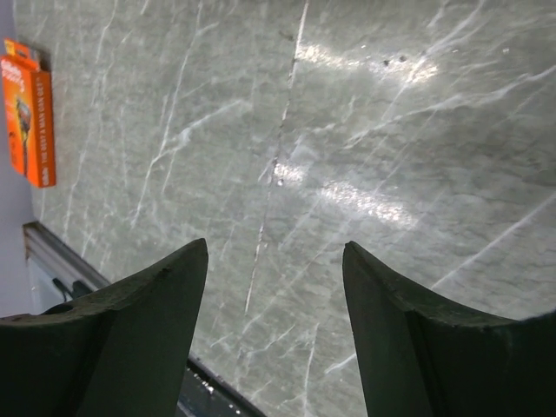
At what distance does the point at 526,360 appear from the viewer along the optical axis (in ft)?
0.129

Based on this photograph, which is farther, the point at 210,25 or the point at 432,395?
the point at 210,25

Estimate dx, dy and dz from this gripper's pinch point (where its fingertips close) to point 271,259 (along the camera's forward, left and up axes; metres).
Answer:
(0.165, 0.007, -0.030)

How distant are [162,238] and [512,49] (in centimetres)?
37.1

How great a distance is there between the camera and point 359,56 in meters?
0.229

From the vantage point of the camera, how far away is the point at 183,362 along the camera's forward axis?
0.117 meters

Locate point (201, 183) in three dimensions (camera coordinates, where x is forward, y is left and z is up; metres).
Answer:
(0.346, 0.083, 0.023)

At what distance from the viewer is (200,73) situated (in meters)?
0.314

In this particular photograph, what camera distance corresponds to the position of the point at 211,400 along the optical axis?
0.419 meters

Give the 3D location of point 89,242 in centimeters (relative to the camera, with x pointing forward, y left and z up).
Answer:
(51.8, 29.7, -5.5)

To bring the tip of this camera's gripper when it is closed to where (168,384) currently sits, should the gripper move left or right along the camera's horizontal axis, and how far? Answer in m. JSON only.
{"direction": "left", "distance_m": 0.029}

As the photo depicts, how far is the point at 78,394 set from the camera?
0.207 ft

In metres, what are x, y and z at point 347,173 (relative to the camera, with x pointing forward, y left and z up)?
(0.253, -0.047, 0.025)

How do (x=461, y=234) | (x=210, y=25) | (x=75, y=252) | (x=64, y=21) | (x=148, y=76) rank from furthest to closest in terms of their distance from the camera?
(x=75, y=252) > (x=64, y=21) > (x=148, y=76) > (x=210, y=25) > (x=461, y=234)

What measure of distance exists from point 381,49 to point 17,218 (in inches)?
28.19

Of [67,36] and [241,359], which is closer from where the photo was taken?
[241,359]

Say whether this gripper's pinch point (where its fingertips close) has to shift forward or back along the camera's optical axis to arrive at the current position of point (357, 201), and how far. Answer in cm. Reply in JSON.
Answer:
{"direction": "forward", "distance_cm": 10.4}

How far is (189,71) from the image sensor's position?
321 millimetres

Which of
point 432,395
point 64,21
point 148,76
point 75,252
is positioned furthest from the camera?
point 75,252

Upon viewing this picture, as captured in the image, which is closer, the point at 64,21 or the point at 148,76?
the point at 148,76

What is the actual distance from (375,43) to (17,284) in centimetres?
80.1

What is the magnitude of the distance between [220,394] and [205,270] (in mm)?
330

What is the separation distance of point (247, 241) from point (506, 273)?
0.209 m

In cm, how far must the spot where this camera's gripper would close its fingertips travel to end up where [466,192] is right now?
13.6

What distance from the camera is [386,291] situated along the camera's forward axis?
0.290 feet

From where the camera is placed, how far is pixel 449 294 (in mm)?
230

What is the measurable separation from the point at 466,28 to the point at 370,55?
0.057 metres
